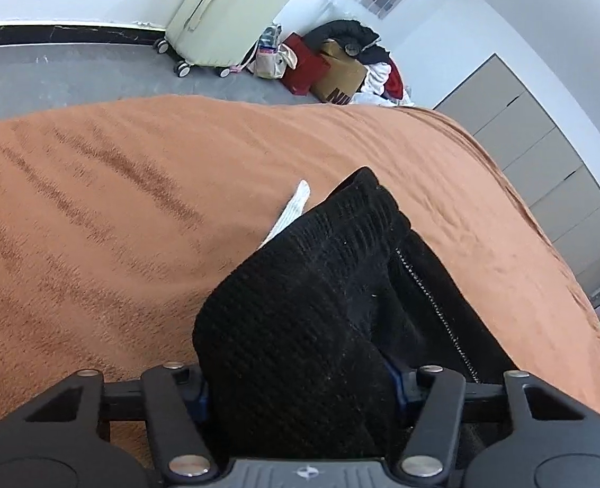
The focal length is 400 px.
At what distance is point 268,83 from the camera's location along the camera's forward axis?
1.880 meters

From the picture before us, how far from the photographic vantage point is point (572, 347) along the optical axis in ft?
2.306

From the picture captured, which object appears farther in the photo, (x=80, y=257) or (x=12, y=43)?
(x=12, y=43)

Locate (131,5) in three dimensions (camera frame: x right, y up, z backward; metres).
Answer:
(-0.611, 0.864, -1.145)

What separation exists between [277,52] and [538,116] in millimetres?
2287

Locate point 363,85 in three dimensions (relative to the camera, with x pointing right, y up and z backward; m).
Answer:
(0.386, 0.984, -2.287)

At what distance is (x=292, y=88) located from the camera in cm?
200.6

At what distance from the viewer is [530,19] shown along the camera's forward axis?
235.6cm

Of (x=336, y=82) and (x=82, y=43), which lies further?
(x=336, y=82)

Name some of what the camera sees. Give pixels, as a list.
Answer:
- ribbed waistband (337,242)

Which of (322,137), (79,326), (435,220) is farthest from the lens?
(435,220)

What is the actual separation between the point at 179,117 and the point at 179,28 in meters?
1.359

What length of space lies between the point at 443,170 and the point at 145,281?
1.896 ft

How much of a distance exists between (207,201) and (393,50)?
11.227 ft

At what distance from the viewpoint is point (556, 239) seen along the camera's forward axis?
2875 mm

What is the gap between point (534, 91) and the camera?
269.1 cm

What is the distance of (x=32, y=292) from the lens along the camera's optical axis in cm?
12.4

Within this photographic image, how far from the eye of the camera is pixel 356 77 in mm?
2154
